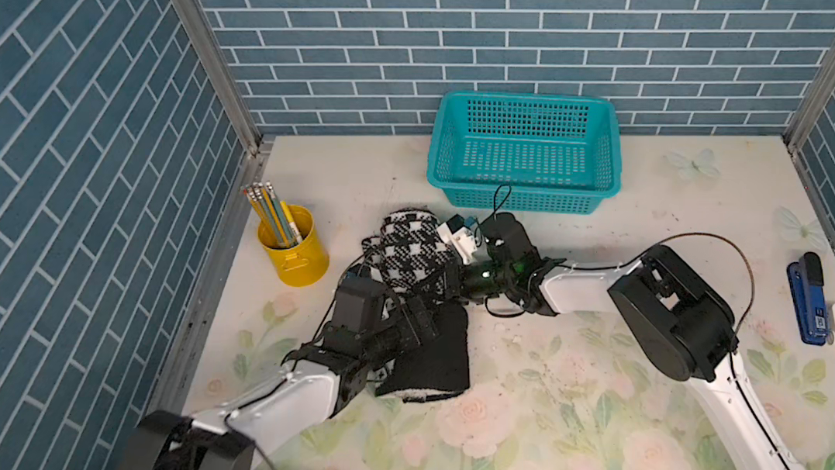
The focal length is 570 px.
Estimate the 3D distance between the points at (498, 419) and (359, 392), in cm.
26.4
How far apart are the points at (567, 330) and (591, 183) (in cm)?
32.1
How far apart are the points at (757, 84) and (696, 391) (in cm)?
75.9
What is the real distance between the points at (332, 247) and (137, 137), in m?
0.359
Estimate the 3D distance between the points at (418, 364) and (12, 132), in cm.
57.0
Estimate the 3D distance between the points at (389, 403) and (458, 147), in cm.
54.1
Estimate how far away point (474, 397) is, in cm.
88.1
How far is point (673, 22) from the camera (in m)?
1.056
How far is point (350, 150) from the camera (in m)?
1.223
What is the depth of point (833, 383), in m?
0.903
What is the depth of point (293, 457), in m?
0.830
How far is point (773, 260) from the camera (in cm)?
104.3
